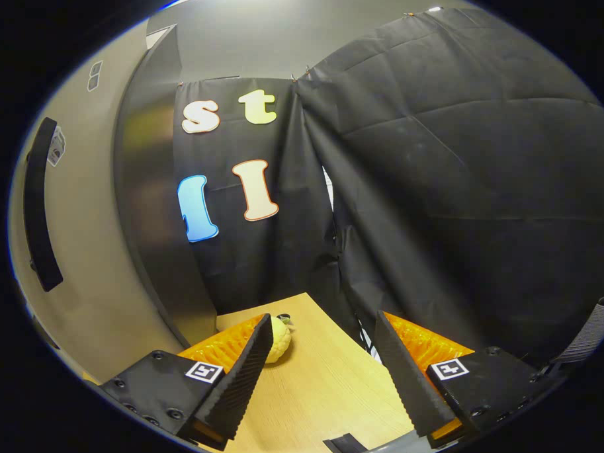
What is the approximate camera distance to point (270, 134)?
1016 mm

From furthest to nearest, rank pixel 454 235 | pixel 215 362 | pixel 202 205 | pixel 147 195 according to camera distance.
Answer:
pixel 202 205 → pixel 454 235 → pixel 147 195 → pixel 215 362

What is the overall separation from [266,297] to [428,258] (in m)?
0.765

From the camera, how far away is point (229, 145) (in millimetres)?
918

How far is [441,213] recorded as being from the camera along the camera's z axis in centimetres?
53.6

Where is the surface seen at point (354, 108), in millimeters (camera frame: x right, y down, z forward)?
(201, -547, 715)

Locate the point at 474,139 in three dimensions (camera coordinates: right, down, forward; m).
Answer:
(0.451, -0.272, 0.379)

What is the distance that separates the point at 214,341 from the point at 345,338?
0.555m

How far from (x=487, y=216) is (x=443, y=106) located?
0.383m

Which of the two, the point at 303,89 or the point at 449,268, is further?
the point at 303,89

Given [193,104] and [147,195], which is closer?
[147,195]

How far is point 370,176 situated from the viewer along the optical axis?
76.3 cm

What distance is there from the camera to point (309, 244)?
1.042 meters

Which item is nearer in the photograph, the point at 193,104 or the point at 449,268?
the point at 449,268

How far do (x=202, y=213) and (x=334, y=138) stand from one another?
69.2 centimetres

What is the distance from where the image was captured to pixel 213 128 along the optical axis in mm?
877

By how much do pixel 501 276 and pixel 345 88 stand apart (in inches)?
39.59

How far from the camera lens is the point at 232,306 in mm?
906

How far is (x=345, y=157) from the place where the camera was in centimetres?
85.9

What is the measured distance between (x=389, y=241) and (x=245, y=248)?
0.621 m

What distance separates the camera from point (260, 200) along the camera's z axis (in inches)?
38.43

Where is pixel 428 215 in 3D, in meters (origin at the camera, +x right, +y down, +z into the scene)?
(0.395, -0.042, 0.579)

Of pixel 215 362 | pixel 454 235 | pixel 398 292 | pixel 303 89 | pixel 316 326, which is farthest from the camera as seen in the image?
pixel 303 89
